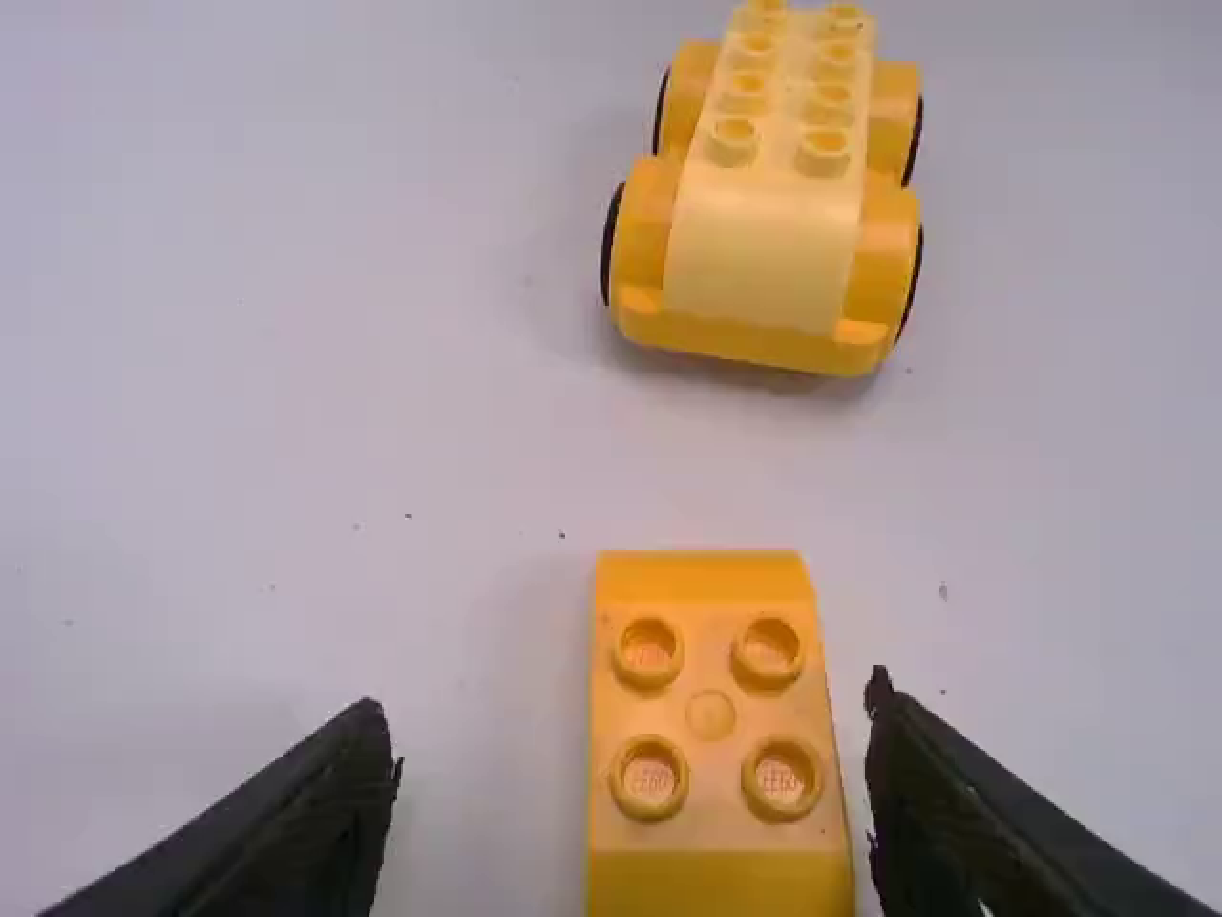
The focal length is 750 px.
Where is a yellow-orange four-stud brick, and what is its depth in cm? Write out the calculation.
Location: (711, 713)
Edges: (592, 734), (833, 734)
Size in pixels = 833 − 592 = 241 px
Actual size ≈ 2.9 cm
Distance from the camera = focal length × actual size / size in pixels = 750 × 2.9 / 241 = 9.0 cm
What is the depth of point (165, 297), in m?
0.170
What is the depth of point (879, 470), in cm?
14.2
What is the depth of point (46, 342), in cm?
16.2
